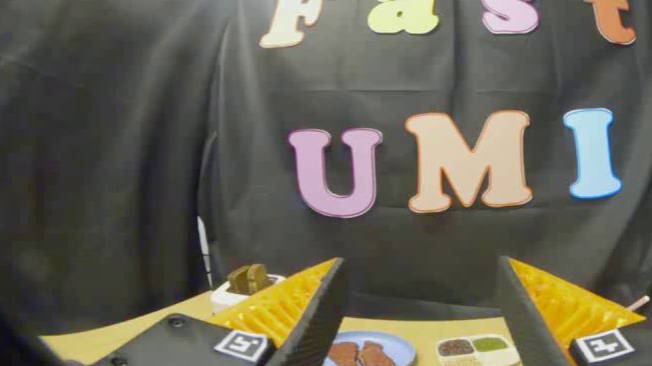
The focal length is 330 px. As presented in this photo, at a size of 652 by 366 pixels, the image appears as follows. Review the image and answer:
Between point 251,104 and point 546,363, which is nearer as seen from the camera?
point 546,363

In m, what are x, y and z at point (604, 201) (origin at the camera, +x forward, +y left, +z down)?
(0.667, -0.749, 0.095)

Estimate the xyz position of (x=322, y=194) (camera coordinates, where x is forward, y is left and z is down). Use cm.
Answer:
(98.5, 1.0, 4.0)

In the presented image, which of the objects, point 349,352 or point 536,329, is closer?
point 536,329

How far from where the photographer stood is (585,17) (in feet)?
2.130

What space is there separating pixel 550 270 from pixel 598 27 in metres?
0.896

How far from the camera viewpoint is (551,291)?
97 mm

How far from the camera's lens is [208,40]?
1.087m

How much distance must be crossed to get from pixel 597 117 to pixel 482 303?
0.715 meters

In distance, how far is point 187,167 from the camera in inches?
42.21

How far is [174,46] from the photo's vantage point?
3.143 ft

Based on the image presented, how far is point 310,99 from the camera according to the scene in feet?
3.247

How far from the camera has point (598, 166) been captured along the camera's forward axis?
0.661 m

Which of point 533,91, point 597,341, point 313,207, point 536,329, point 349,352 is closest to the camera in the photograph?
point 597,341

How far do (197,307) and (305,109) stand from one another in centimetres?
77.9

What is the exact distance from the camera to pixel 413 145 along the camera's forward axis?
869 mm

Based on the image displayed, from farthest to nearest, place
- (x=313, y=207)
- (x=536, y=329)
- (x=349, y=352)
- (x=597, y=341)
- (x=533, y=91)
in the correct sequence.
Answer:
(x=313, y=207) → (x=533, y=91) → (x=349, y=352) → (x=536, y=329) → (x=597, y=341)

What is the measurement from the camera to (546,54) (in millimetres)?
713

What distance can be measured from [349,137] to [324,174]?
0.476 feet

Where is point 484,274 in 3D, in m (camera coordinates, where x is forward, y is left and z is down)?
(0.817, -0.418, 0.314)

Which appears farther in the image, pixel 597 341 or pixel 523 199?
pixel 523 199

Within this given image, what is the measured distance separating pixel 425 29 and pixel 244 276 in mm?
911

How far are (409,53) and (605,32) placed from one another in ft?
2.160
